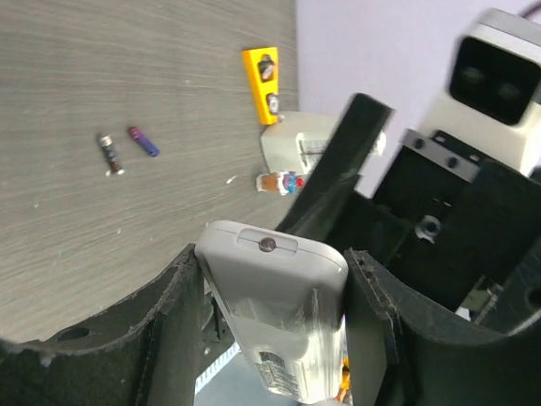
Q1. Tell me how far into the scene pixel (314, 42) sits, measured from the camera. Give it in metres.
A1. 0.859

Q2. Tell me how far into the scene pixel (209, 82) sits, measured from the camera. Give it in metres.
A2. 0.567

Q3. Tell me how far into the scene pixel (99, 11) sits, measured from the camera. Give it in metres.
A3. 0.399

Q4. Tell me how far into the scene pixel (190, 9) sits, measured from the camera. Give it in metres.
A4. 0.524

